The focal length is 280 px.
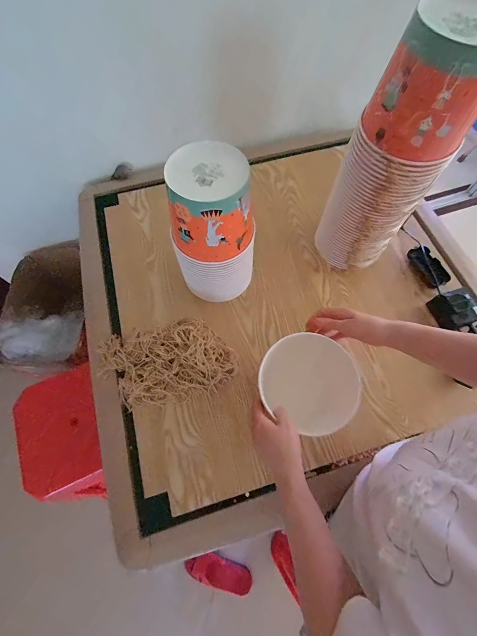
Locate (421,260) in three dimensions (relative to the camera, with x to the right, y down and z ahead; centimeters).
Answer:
(44.6, -14.0, 68.8)

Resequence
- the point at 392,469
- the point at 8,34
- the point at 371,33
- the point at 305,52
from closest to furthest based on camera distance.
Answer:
the point at 392,469 < the point at 371,33 < the point at 305,52 < the point at 8,34

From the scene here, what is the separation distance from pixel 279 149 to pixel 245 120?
11.5 centimetres

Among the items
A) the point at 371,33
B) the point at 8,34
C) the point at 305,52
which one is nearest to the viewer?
the point at 371,33

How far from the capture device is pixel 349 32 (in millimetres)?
432

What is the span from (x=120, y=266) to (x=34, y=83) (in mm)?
456

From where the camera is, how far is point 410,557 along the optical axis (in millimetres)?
238

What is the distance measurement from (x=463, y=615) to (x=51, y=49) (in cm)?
104.5

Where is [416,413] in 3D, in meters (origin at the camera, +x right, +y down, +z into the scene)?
(0.357, 0.191, 0.566)

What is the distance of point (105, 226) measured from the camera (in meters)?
0.762

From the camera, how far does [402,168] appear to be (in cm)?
43.9

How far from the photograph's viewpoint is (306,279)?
0.680 m

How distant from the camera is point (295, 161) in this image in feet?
2.727

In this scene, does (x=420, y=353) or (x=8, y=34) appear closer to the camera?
(x=420, y=353)

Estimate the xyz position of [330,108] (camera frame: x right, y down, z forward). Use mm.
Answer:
(191, -436, 588)

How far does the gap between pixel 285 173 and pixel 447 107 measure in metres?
0.489

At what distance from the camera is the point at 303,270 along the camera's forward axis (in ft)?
2.256

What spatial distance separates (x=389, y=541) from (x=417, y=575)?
5.1cm

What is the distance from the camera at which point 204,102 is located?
26.35 inches

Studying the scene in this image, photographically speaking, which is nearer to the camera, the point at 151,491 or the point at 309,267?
the point at 151,491

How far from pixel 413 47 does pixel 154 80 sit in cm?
55.3

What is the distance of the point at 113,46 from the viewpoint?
0.606m

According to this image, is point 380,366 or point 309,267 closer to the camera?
point 380,366
